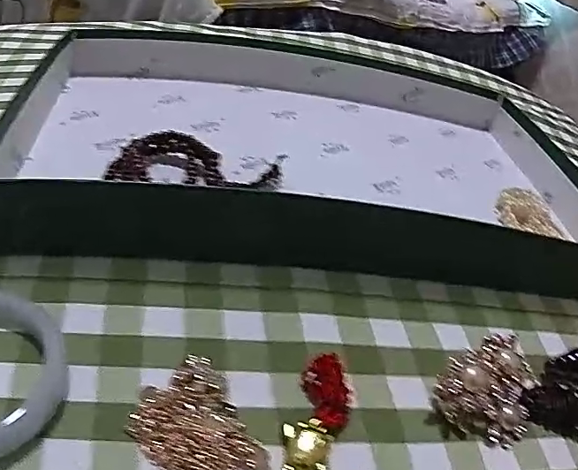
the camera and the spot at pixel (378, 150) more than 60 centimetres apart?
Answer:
Nope
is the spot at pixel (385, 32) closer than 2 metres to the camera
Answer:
Yep
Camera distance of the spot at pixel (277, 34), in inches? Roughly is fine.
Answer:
Roughly 23 inches.
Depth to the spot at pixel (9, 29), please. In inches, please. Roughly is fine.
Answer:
Depth: 17 inches.
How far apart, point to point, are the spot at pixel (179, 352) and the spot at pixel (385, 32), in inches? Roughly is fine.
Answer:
Looks like 36 inches.
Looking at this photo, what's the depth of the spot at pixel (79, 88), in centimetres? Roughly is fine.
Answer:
Depth: 33 centimetres.
